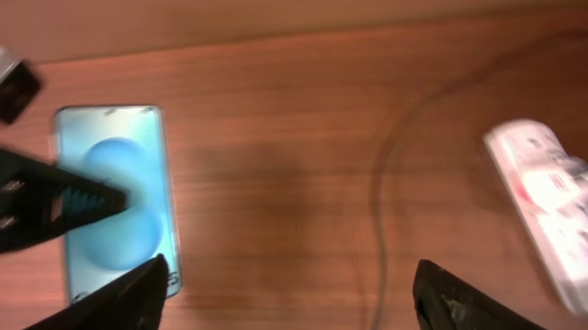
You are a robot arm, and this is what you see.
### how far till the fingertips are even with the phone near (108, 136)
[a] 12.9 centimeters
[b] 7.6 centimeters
a

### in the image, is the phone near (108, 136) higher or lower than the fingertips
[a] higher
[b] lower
a

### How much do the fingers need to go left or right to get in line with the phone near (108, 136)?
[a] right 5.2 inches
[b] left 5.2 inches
b

